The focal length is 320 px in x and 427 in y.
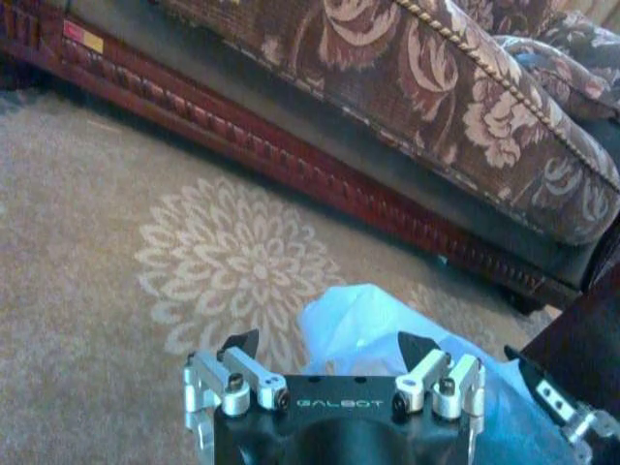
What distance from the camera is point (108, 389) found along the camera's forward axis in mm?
391

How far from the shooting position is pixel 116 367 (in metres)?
0.410

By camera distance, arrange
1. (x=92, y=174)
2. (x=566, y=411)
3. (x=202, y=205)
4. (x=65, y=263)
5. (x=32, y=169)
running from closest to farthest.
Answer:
(x=566, y=411) < (x=65, y=263) < (x=32, y=169) < (x=92, y=174) < (x=202, y=205)

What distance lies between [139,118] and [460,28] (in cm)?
69.1

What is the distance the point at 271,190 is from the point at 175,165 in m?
0.236

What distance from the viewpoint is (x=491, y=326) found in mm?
1036

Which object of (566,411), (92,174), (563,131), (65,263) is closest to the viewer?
(566,411)

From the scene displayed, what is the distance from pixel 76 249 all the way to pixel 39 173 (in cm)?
13.5

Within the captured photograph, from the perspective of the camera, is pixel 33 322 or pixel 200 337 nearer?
pixel 33 322

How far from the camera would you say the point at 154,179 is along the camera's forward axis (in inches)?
25.05

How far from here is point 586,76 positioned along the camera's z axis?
90.8 cm

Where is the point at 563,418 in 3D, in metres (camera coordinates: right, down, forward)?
(0.194, 0.107, 0.245)

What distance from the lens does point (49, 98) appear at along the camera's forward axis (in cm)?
61.8

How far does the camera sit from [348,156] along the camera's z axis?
0.732 meters

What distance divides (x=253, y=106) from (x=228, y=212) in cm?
18.0

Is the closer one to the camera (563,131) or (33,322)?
(33,322)

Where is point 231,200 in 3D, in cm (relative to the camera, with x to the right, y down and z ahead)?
(-19.1, -6.3, 72.2)

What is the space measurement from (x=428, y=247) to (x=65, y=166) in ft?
2.785

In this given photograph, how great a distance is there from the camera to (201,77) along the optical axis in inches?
23.57

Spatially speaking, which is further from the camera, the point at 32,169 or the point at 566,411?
the point at 32,169

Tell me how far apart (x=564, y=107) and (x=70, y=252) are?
1.212m

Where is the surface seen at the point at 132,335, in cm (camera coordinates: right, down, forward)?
(-25.8, 10.5, 44.3)

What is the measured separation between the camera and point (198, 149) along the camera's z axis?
0.762 metres
